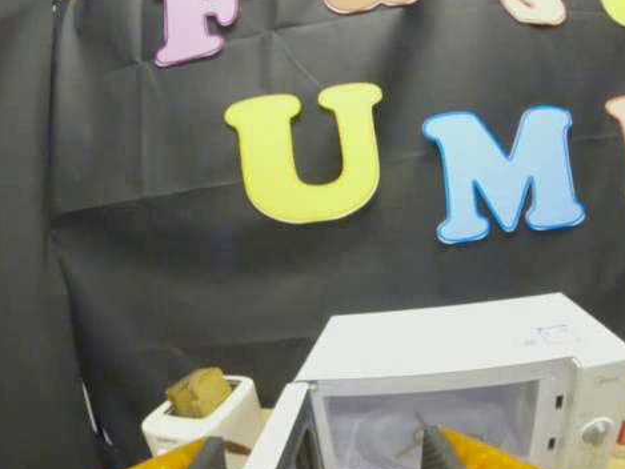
Looking at the microwave oven @ [477, 361] and the small white toaster @ [197, 415], the camera sits closer to the microwave oven.
From the viewpoint of this photo, pixel [131, 33] is 95.6 centimeters away.
Taking depth into account, the microwave oven @ [477, 361] and pixel [153, 188] are 77.9 centimeters apart.
Seen from the camera, pixel [392, 423] lies at a depth of 68.0 centimeters.
The small white toaster @ [197, 415] and pixel [240, 40] sit about 93.0 centimeters from each other.
The segment joining pixel [392, 423] and pixel [375, 169] has a length of 58.1 centimeters.
The photo places pixel [123, 299] at a depth of 91.3 centimeters.
